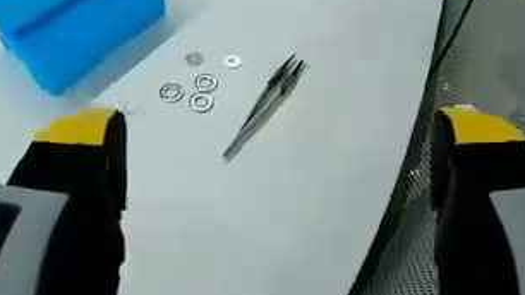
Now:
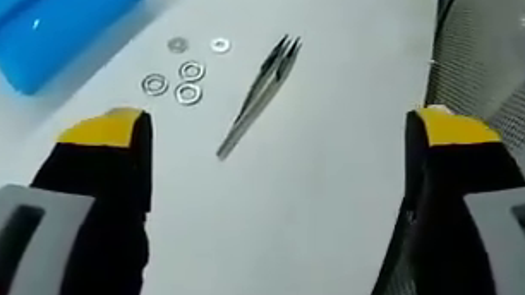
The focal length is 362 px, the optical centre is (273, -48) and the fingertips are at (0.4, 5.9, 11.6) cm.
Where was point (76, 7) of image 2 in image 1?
[101, 19]
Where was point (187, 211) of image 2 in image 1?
[190, 212]
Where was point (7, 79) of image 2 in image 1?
[35, 80]
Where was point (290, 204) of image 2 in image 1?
[285, 206]
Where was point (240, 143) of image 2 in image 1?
[243, 150]
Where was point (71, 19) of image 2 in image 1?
[96, 30]
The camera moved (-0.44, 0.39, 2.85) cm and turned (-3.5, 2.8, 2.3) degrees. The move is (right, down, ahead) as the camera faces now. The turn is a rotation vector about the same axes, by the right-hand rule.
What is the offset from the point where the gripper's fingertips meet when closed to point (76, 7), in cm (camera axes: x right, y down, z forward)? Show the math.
In image 1: (101, 19)
Lens distortion: too large to triangulate
Depth ≈ 24.8 cm
Right of the camera ≈ -15.2 cm
Down from the camera ≈ 4.2 cm
From the fingertips = (right, down, depth) − fingertips = (-15.2, 4.2, 24.8) − (0.4, 5.9, 11.6) = (-15.6, -1.7, 13.2) cm
Between the fingers? no
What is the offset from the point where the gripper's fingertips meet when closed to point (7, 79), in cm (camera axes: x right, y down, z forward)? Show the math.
In image 1: (35, 80)
Lens distortion: too large to triangulate
Depth ≈ 20.1 cm
Right of the camera ≈ -19.5 cm
Down from the camera ≈ 9.3 cm
From the fingertips = (right, down, depth) − fingertips = (-19.5, 9.3, 20.1) − (0.4, 5.9, 11.6) = (-19.9, 3.4, 8.5) cm
Between the fingers? no
